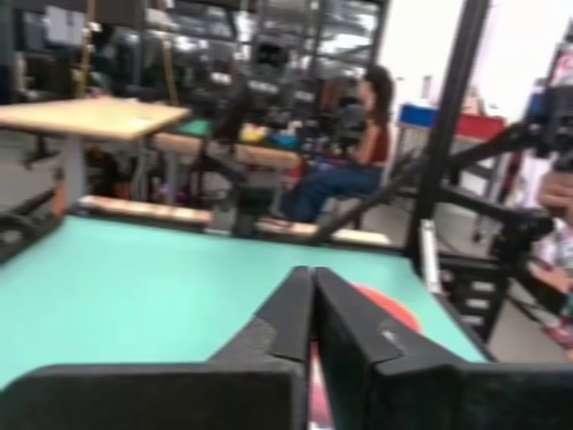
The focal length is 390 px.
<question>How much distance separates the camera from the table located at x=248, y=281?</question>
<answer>Approx. 0.66 metres</answer>
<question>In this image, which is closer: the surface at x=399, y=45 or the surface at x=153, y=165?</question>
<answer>The surface at x=153, y=165</answer>
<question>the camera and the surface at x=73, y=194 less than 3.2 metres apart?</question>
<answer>Yes</answer>
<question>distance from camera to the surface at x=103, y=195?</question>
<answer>Approx. 2.51 metres</answer>
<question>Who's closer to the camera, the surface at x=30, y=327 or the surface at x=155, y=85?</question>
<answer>The surface at x=30, y=327</answer>
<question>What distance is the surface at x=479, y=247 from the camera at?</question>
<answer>Approx. 3.83 metres</answer>
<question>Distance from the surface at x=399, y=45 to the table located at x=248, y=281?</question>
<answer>Approx. 5.04 metres</answer>
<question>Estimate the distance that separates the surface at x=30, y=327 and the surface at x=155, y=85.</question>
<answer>Approx. 4.47 metres</answer>
